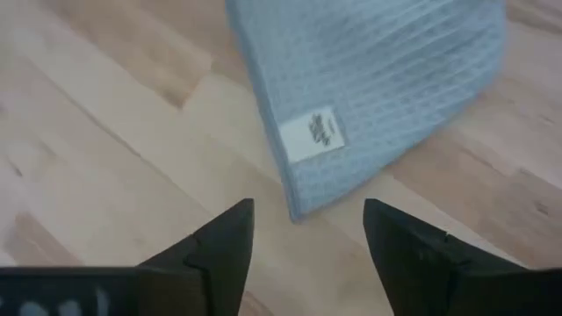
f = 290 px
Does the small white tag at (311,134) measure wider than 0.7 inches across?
yes
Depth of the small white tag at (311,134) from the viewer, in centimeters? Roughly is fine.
18 centimeters
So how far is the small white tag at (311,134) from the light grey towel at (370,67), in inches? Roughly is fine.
2 inches
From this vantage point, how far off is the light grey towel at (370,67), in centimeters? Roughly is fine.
17 centimeters
